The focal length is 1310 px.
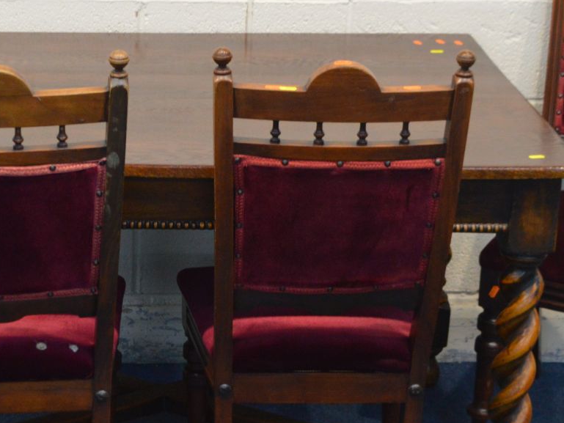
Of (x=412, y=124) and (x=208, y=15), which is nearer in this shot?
(x=412, y=124)

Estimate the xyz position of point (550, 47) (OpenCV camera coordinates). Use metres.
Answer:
(0.60, -0.37, 3.03)

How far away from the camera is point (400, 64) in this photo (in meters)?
2.76

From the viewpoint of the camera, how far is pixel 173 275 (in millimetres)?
3209

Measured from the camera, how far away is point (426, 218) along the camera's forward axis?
84.2 inches

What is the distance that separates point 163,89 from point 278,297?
0.59 m

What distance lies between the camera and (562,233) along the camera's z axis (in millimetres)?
2832

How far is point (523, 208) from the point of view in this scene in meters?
2.29

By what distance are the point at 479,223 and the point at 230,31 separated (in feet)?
3.15

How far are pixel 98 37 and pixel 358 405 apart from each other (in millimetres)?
1075

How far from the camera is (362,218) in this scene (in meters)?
2.12

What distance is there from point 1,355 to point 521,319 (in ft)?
3.01

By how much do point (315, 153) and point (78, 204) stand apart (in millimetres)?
381

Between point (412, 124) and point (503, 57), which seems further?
point (503, 57)

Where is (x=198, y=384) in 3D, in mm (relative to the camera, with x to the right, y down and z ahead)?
(-171, 355, 2663)

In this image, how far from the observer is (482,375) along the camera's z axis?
116 inches

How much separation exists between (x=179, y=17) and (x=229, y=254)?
1.02m

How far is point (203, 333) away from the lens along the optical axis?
2.39m

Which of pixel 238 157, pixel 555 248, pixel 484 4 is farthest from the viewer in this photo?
pixel 484 4

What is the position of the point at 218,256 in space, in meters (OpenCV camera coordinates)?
(-0.10, 0.07, 2.14)

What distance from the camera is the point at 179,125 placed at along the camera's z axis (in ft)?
7.76

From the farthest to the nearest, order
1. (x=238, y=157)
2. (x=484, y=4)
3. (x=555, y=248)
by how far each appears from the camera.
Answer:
(x=484, y=4)
(x=555, y=248)
(x=238, y=157)
